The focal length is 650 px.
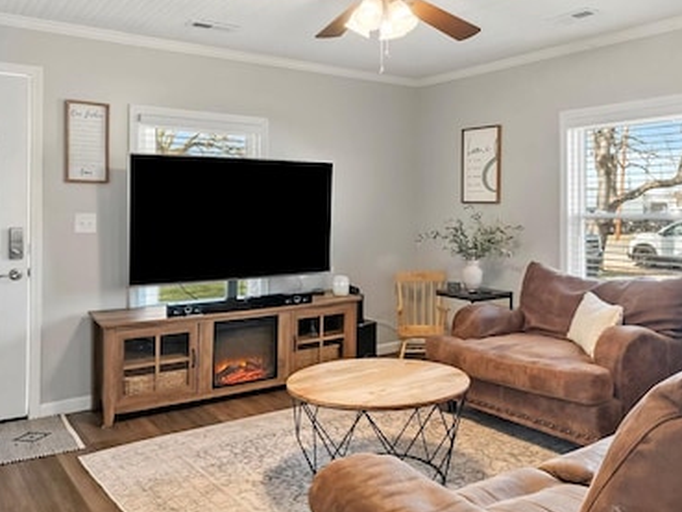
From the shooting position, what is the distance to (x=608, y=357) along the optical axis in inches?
133

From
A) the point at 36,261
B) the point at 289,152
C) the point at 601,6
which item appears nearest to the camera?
the point at 601,6

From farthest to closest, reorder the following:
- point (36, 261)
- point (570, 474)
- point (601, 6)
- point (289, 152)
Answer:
point (289, 152), point (36, 261), point (601, 6), point (570, 474)

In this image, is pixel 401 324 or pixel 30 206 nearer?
pixel 30 206

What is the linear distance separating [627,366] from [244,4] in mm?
2920

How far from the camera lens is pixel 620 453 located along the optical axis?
105cm

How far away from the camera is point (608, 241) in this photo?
446cm

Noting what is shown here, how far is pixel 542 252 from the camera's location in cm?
484

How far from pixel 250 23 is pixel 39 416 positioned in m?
2.83

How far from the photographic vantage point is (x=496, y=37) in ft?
14.4

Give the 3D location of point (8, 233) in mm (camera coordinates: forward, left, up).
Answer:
(4202, 2039, 147)

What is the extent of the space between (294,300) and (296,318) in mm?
135

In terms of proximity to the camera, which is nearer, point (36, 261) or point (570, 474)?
point (570, 474)

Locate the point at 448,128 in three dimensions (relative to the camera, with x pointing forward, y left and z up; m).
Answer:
(5.65, -0.95, 1.13)

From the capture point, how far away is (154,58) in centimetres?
462

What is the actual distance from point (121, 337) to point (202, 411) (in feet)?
2.37

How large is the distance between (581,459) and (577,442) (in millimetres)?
1427

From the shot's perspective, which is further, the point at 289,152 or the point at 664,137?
the point at 289,152

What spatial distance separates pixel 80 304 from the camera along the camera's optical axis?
4.48m

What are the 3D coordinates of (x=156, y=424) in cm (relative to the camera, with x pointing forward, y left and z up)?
(420, 113, -103)

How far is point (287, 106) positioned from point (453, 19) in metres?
2.47

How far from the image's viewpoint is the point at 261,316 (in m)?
4.71

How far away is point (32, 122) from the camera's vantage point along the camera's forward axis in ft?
13.9
